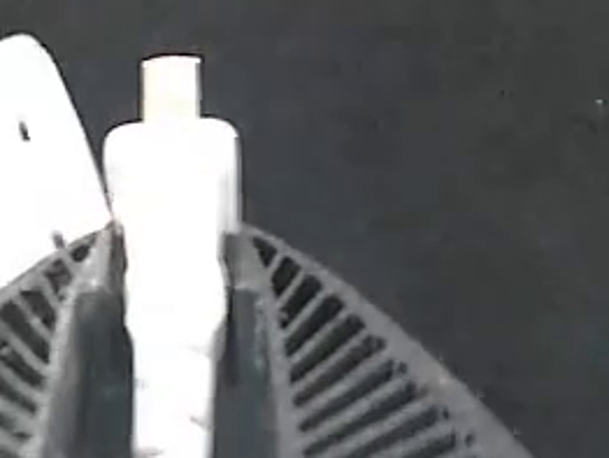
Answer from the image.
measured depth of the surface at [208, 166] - 12.2 cm
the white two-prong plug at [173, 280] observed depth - 11.9 cm
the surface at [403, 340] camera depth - 10.6 cm
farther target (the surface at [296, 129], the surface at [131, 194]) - The surface at [296, 129]
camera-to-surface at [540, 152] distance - 19.5 cm
